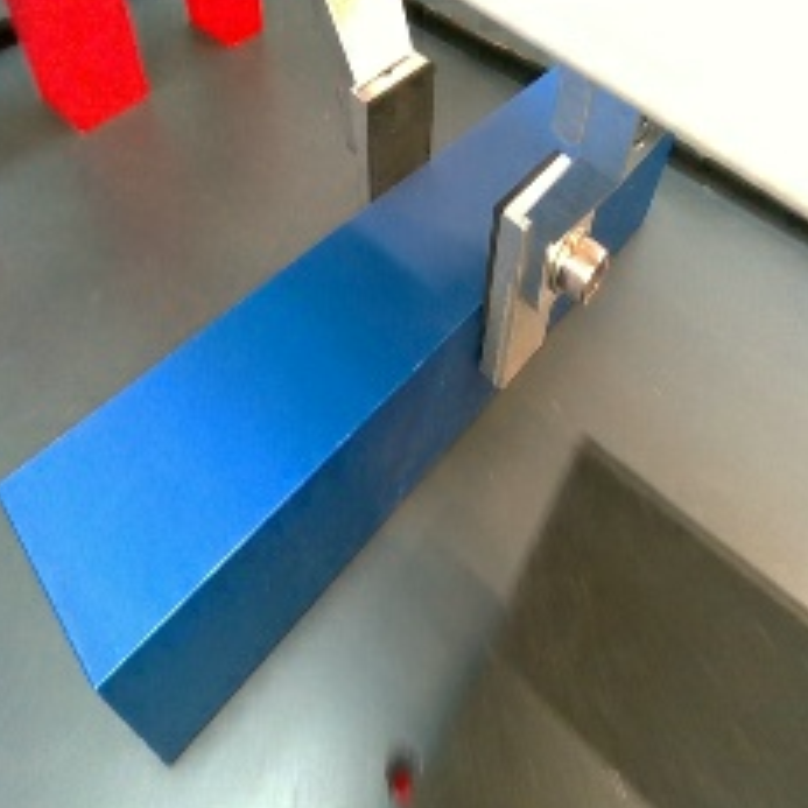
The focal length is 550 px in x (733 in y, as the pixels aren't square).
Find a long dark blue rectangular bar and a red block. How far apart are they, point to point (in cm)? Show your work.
Long dark blue rectangular bar: pixel (187, 522), depth: about 10.7 cm
Red block: pixel (68, 5), depth: about 18.9 cm
Difference across the image: about 14.3 cm
Depth difference = 18.9 - 10.7 = 8.2 cm
Straight-line distance = sqrt(difference across the image^2 + depth difference^2) = sqrt(14.3^2 + 8.2^2) = 16.5 cm
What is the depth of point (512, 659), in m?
0.117
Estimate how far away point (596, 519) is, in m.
0.107
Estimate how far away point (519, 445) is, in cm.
15.3
